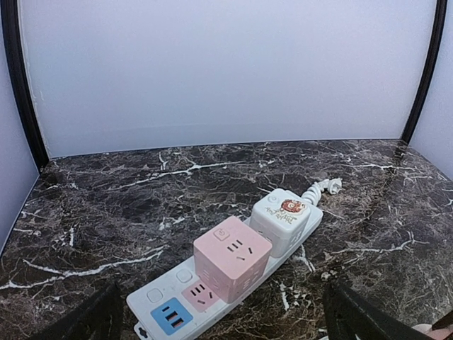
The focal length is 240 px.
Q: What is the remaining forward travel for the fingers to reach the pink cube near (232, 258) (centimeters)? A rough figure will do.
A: 10 centimeters.
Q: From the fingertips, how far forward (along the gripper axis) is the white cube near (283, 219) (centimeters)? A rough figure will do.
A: 16 centimeters.
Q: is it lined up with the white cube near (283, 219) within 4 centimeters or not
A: No.
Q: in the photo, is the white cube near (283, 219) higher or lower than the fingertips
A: The white cube near (283, 219) is higher in the photo.
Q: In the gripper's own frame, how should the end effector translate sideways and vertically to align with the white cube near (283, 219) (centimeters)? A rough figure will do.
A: 7 centimeters to the right and 7 centimeters down.
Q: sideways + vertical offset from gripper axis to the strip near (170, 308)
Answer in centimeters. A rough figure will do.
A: Move 6 centimeters to the left and 14 centimeters down.
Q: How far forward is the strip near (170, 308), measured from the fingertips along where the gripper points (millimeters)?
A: 84 millimeters.
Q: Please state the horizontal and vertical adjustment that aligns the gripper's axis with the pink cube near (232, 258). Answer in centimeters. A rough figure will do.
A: 1 centimeter to the right and 8 centimeters down.
